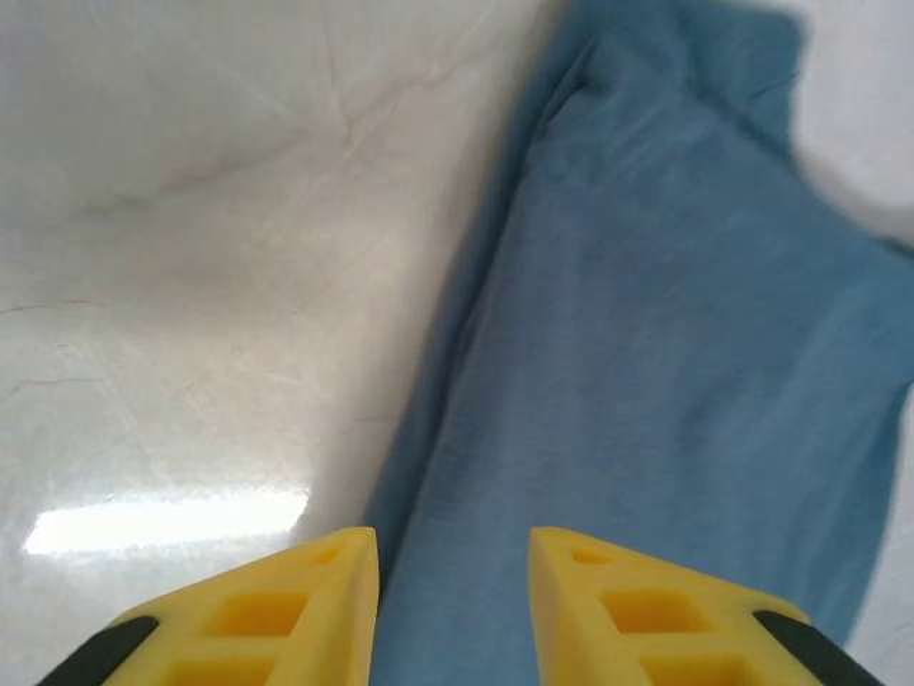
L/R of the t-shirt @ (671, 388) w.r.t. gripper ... Right.
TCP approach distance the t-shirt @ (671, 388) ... 8.2 centimetres.
